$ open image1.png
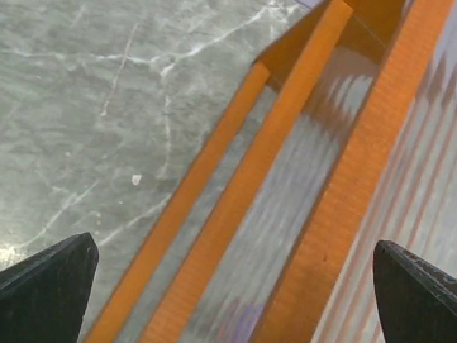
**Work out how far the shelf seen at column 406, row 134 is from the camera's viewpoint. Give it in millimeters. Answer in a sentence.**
Measured from the camera, the shelf seen at column 406, row 134 is 232 mm away.

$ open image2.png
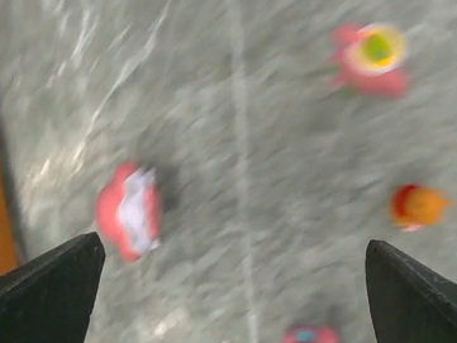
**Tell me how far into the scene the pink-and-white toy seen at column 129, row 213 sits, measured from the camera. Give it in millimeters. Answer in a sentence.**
Looking through the camera, the pink-and-white toy seen at column 129, row 213 is about 282 mm away.

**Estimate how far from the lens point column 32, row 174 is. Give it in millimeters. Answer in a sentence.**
Relative to the camera, point column 32, row 174 sits at a depth of 333 mm.

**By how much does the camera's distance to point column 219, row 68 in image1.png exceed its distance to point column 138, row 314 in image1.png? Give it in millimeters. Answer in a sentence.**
Relative to the camera, point column 219, row 68 in image1.png is deeper than point column 138, row 314 in image1.png by 97 mm.

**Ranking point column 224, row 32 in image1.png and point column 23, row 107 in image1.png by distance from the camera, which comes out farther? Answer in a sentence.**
Of point column 224, row 32 in image1.png and point column 23, row 107 in image1.png, the camera is farther from point column 224, row 32 in image1.png.

